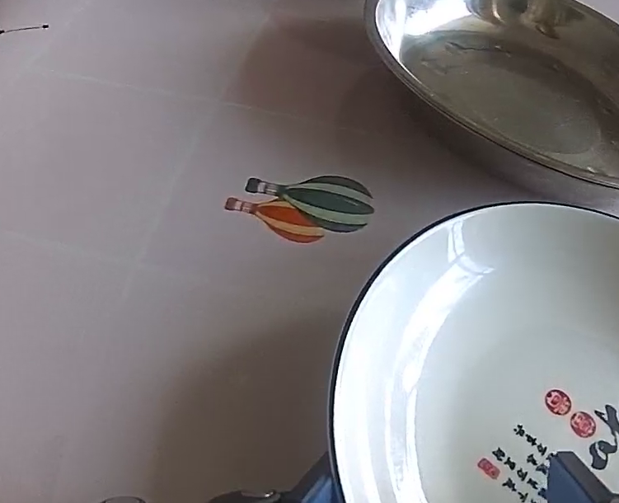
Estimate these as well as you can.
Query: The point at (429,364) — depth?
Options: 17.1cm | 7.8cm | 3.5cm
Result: 17.1cm
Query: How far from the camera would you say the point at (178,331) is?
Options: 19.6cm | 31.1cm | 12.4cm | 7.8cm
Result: 19.6cm
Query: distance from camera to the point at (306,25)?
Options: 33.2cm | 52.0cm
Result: 33.2cm
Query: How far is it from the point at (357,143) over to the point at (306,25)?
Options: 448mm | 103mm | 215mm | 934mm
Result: 103mm
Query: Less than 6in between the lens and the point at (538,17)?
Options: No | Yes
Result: No
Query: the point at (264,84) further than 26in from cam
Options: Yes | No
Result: No
